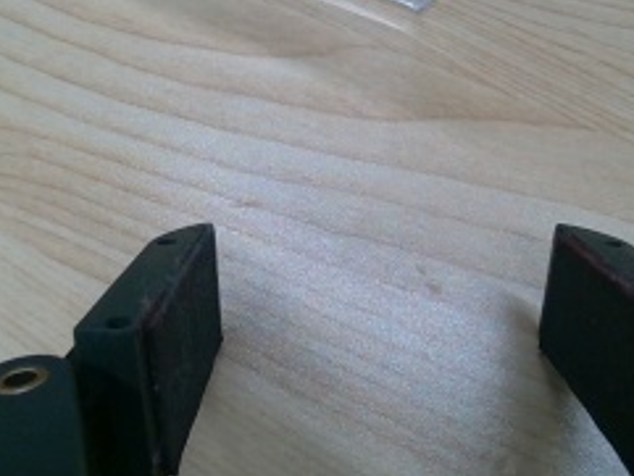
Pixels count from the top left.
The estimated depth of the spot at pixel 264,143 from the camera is 12.9 centimetres.
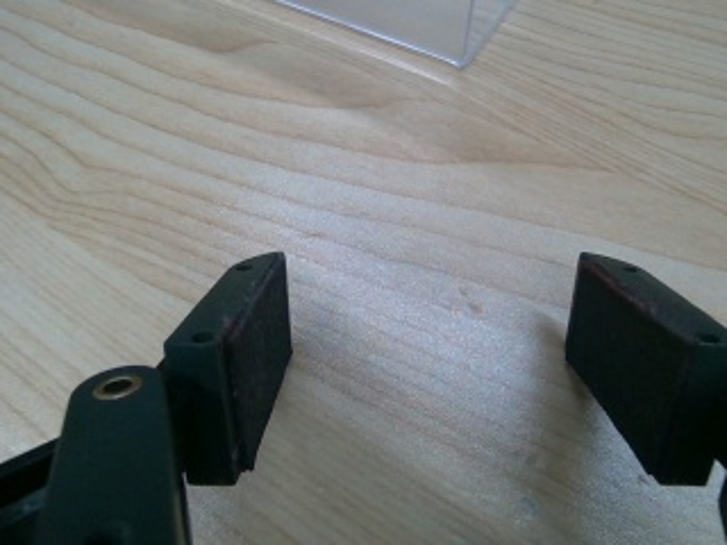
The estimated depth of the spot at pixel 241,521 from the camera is 9.1 centimetres.
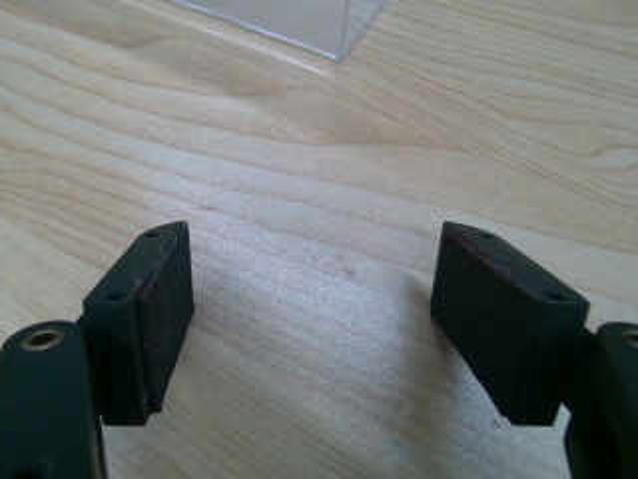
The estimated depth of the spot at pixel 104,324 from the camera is 6.0 centimetres.
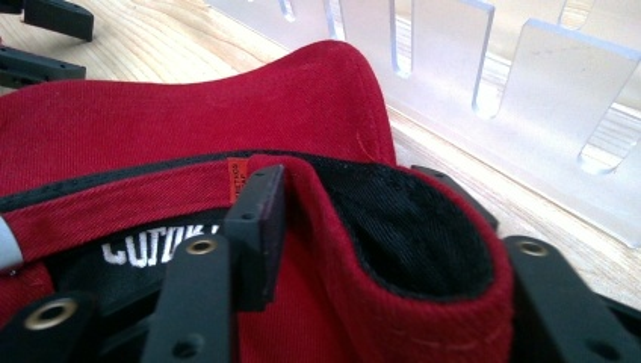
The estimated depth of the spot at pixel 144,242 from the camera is 11.4 centimetres.
